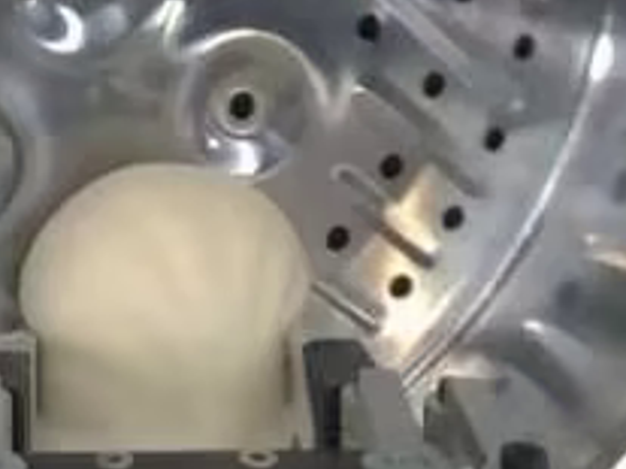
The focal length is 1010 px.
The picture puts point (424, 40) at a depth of 25.8cm.
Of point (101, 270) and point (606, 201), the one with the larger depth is point (606, 201).
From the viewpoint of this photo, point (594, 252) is 26.7cm away.
